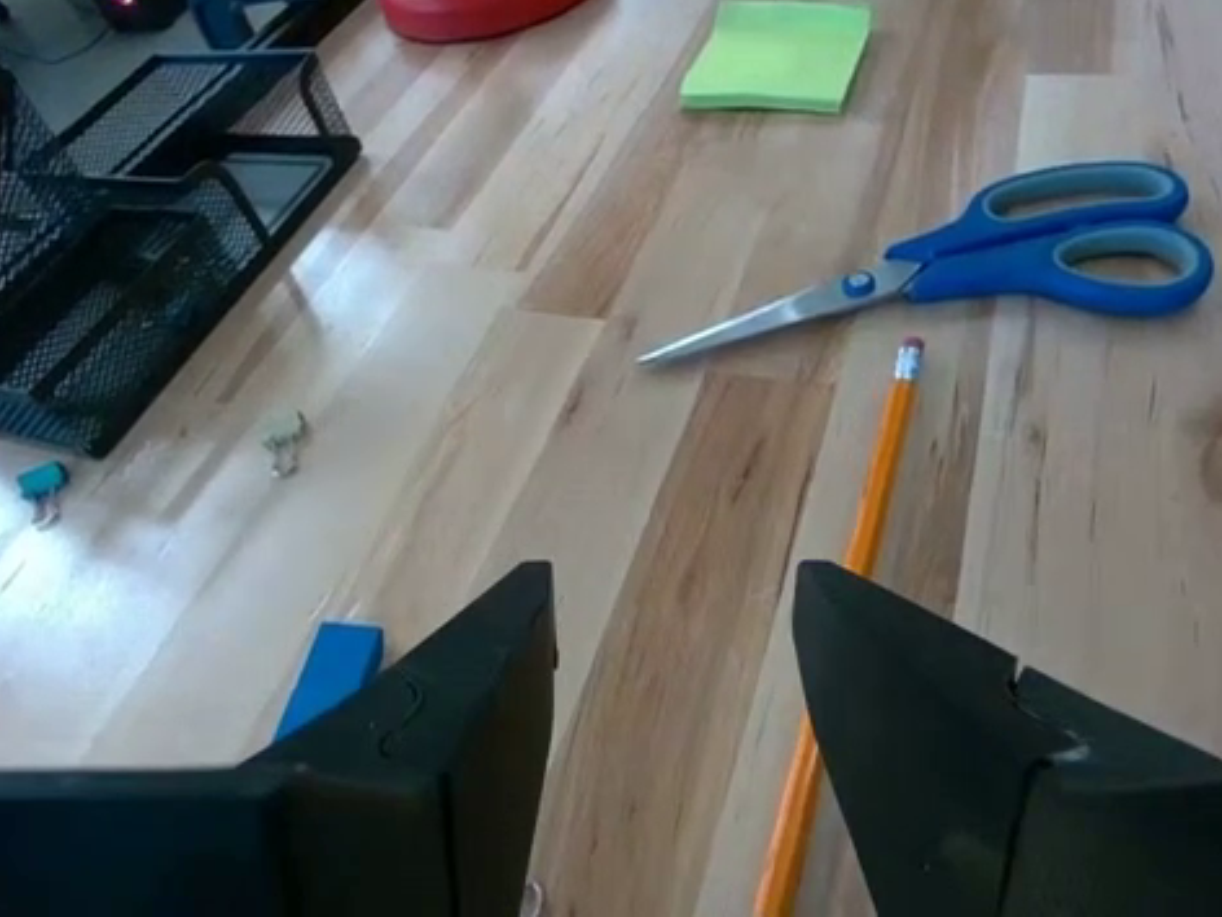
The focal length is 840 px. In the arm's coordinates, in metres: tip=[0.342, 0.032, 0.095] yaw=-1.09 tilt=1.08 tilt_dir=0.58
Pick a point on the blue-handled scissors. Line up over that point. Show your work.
Blue-handled scissors: pixel (1023, 257)
Going straight down, the gripper lands at: (751, 851)
Error right in the picture ≈ 0.110 m
Error up in the picture ≈ 0.173 m
Picture right, in the arm's axes = (cos(yaw), sin(yaw)) = (cos(-1.09), sin(-1.09)) = (0.462, -0.887)
Picture up, in the arm's axes = (-sin(yaw), cos(yaw)) = (0.887, 0.462)
Move = error right * picture right + error up * picture up = 0.110 * (0.462, -0.887) + 0.173 * (0.887, 0.462) = (0.204, -0.018) m
Goal = tip + move = (0.342, 0.032) + (0.204, -0.018) = (0.546, 0.014) m
Length of the move = sqrt(0.204^2 + (-0.018)^2) = 0.205 m
Already lined up (within 0.02 m)? 0.205 >= 0.02, so no
